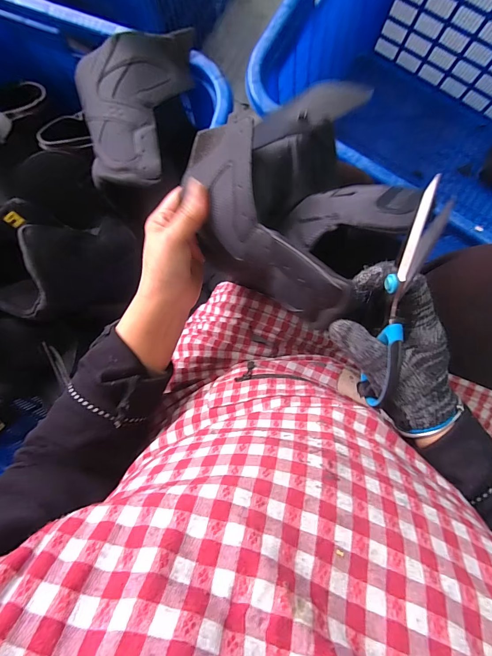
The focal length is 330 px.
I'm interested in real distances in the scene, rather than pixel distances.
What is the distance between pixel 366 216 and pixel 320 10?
523 millimetres

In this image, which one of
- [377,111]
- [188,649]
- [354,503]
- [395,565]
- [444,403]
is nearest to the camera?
[188,649]

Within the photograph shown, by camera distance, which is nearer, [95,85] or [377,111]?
[95,85]

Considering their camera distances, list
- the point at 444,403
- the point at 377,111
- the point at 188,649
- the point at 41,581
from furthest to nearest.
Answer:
1. the point at 377,111
2. the point at 444,403
3. the point at 41,581
4. the point at 188,649

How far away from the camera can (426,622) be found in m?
0.149

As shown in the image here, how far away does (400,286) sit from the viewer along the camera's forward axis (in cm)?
23.6

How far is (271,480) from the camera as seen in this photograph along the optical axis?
0.607 ft

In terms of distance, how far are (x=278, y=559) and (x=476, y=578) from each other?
107 millimetres

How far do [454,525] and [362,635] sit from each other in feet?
0.295

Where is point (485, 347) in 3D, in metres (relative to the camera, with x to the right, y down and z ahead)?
(0.302, 0.025, 0.420)

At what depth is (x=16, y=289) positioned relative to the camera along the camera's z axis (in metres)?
0.514

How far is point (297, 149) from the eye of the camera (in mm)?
329

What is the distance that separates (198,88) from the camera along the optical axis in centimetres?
50.8

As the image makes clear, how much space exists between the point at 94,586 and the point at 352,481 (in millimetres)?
139

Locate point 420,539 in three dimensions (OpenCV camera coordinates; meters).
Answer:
(0.093, 0.113, 0.178)

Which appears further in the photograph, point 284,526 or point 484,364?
point 484,364

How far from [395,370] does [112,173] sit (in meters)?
0.436

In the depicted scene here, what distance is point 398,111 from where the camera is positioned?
845 millimetres

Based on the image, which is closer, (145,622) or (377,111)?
(145,622)

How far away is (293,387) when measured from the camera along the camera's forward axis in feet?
1.035

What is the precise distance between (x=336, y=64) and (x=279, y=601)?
3.193 feet

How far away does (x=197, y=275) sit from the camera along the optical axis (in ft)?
1.223

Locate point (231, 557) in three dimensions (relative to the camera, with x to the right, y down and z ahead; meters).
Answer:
(-0.007, 0.102, 0.148)
